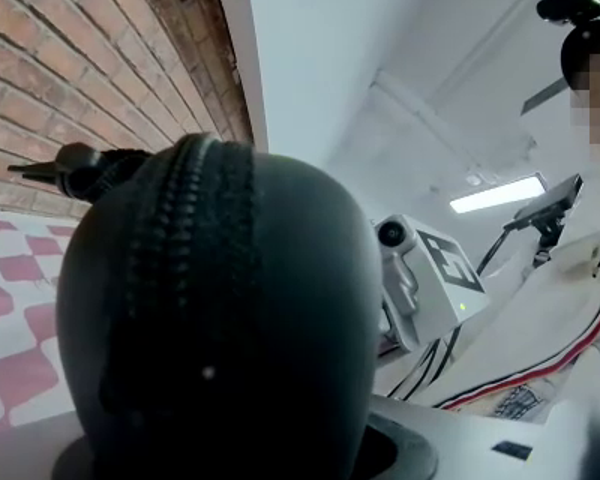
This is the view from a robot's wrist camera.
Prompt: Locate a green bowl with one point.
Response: not in frame

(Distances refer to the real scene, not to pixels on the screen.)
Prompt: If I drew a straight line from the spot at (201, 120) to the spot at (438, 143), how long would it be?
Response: 245.3 cm

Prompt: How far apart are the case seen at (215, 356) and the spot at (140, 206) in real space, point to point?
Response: 5.3 cm

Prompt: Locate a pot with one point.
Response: no pot in this image

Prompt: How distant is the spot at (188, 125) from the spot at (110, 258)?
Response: 81.1 cm

